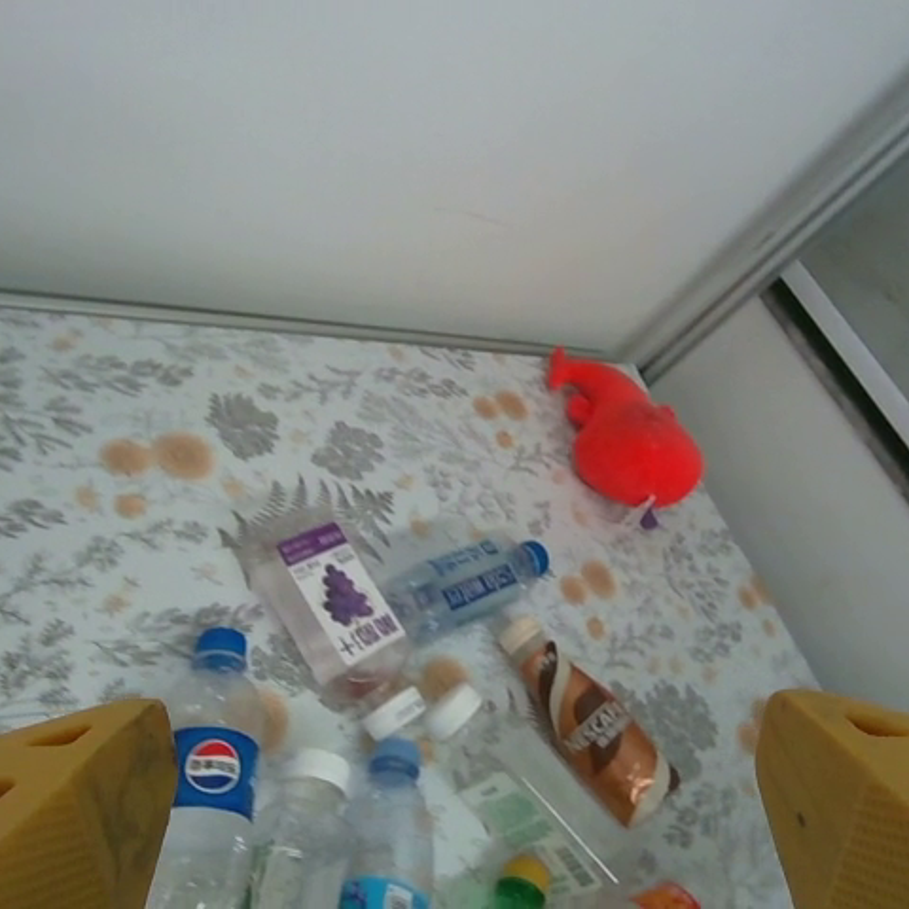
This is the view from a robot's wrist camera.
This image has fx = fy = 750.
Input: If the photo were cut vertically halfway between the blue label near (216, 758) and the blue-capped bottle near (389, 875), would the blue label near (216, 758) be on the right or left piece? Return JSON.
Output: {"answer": "left"}
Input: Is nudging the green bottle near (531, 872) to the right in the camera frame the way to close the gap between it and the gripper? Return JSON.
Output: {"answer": "no"}
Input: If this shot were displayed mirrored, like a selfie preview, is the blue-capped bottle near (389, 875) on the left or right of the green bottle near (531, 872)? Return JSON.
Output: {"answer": "right"}
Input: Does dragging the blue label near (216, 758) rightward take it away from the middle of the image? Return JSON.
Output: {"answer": "no"}
